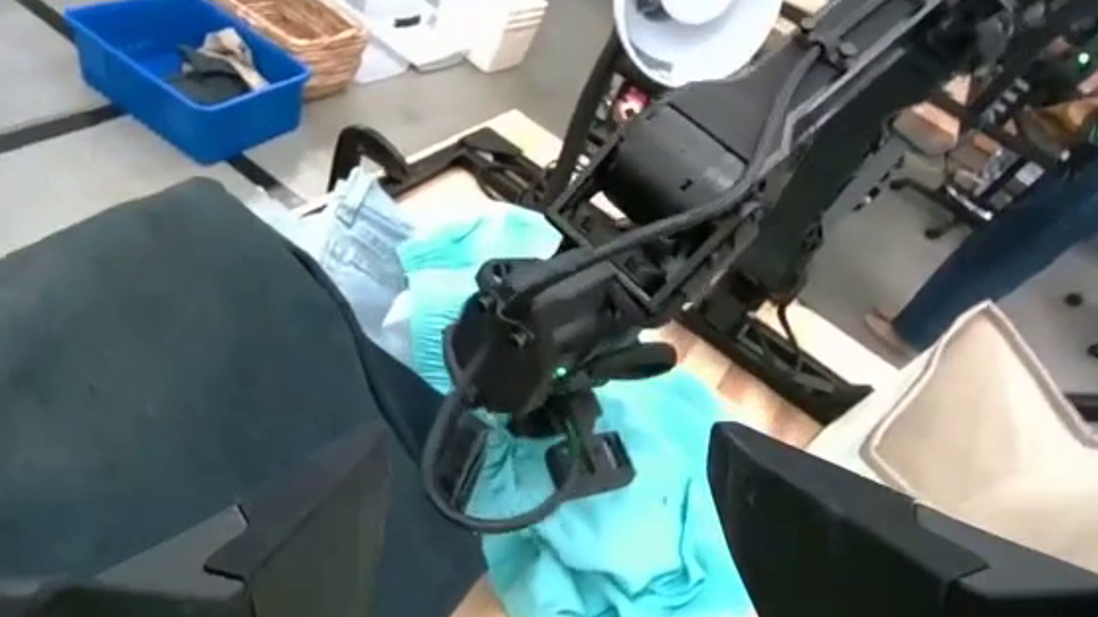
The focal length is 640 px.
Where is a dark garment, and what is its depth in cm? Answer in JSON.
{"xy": [1063, 212], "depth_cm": 180.8}
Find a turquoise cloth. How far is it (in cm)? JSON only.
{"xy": [614, 580], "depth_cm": 47.3}
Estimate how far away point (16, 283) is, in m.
0.298
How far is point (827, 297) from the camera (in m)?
2.446
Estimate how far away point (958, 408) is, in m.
0.500
